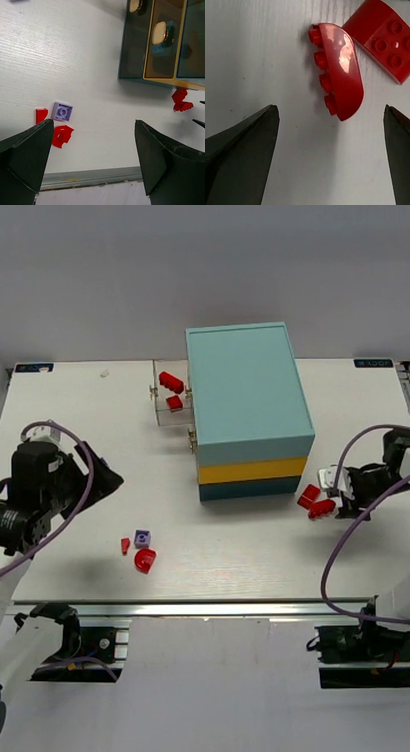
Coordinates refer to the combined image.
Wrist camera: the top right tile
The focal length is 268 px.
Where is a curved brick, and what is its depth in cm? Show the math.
Position in the image: (339, 81)
Edge pixels: (327, 23), (350, 116)
Apparent size = √((350 - 327)² + (116 - 23)²) = 96 px
True size ≈ 6.0 cm
Depth = focal length × true size / apparent size = 268 × 6.0 / 96 = 16.8 cm
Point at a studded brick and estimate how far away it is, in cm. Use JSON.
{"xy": [389, 43], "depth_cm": 17.9}
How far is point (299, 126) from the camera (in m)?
0.197
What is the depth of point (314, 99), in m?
0.195
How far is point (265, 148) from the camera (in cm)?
12.7
